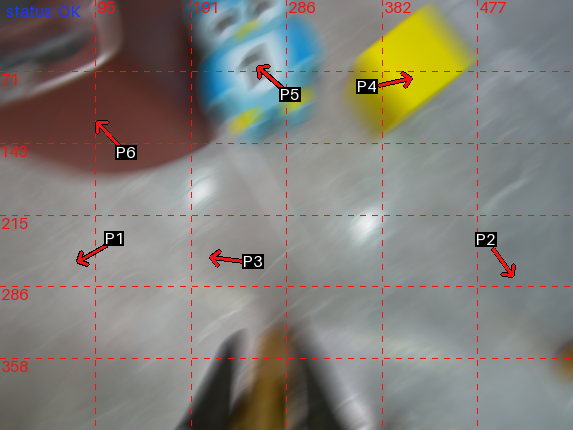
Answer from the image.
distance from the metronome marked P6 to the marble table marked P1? 9.3 cm
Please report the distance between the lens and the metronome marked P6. 8.7 cm
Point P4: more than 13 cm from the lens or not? nope
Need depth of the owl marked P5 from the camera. 11.1 cm
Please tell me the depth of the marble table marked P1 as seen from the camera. 13.5 cm
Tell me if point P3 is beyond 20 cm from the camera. nope
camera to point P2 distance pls 12.3 cm
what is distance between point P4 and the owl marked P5 6.5 cm
